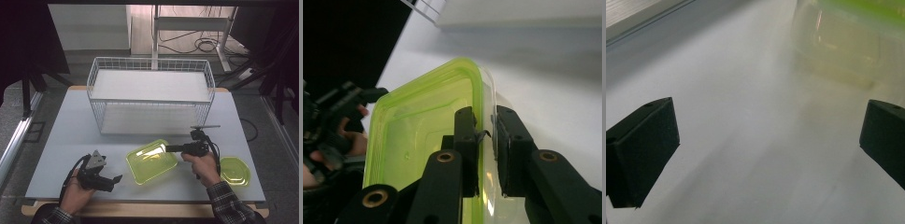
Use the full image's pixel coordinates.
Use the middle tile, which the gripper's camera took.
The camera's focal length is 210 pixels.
> What's the distance to the spot at <438, 47> from the camera position? Round it. Spell it out.
Thirty-three centimetres
> What depth does the camera see the spot at <336, 95> at? Round it. Spell it out.
Thirty centimetres
> Range to the spot at <511, 46>? Round it. Spell it out.
Twenty centimetres
> What's the range from the camera to the spot at <319, 13>? Round it. Spell it out.
Ninety-five centimetres
> Estimate how far from the lens the spot at <339, 129> is. Round it. Spell it out.
Twenty-nine centimetres
> I'd like to know the distance between the spot at <317, 136> and the spot at <438, 47>. Round it. Spell it out.
Twenty-one centimetres
